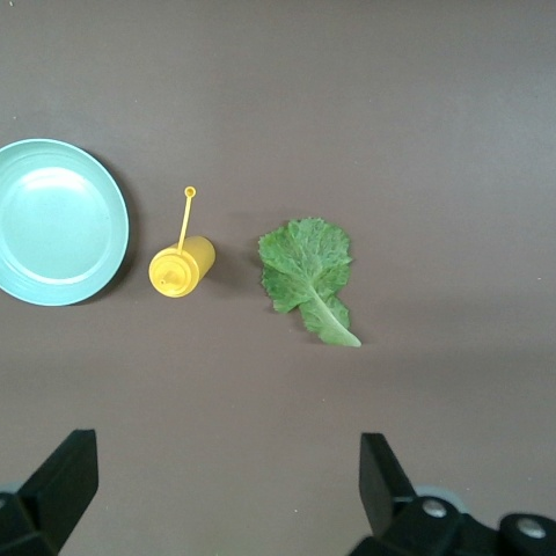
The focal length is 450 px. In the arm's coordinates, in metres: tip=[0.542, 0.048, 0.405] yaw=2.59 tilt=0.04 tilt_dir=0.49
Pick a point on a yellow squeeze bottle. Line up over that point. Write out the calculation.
Yellow squeeze bottle: at (181, 265)
Going straight down, the gripper lands at: (256, 280)
Gap right in the image ≈ -0.065 m
Gap up in the image ≈ 0.037 m
Image right, in the arm's axes = (cos(yaw), sin(yaw)) = (cos(2.59), sin(2.59)) = (-0.852, 0.524)
Image up, in the arm's axes = (-sin(yaw), cos(yaw)) = (-0.524, -0.852)
Move = gap right * image right + gap up * image up = -0.065 * (-0.852, 0.524) + 0.037 * (-0.524, -0.852) = (0.036, -0.066) m
Goal = tip + move = (0.542, 0.048) + (0.036, -0.066) = (0.578, -0.018) m
Length of the move = sqrt(0.036^2 + (-0.066)^2) = 0.075 m
Lined up before moving (within 0.02 m)? 0.075 >= 0.02, so no
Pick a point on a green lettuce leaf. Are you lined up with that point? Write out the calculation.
Green lettuce leaf: at (304, 255)
Going straight down, the gripper lands at: (256, 280)
Gap right in the image ≈ 0.057 m
Gap up in the image ≈ 0.033 m
Image right, in the arm's axes = (cos(yaw), sin(yaw)) = (cos(2.59), sin(2.59)) = (-0.852, 0.524)
Image up, in the arm's axes = (-sin(yaw), cos(yaw)) = (-0.524, -0.852)
Move = gap right * image right + gap up * image up = 0.057 * (-0.852, 0.524) + 0.033 * (-0.524, -0.852) = (-0.066, 0.002) m
Goal = tip + move = (0.542, 0.048) + (-0.066, 0.002) = (0.476, 0.050) m
Length of the move = sqrt((-0.066)^2 + 0.002^2) = 0.066 m
Lined up (within 0.02 m)? 0.066 >= 0.02, so no
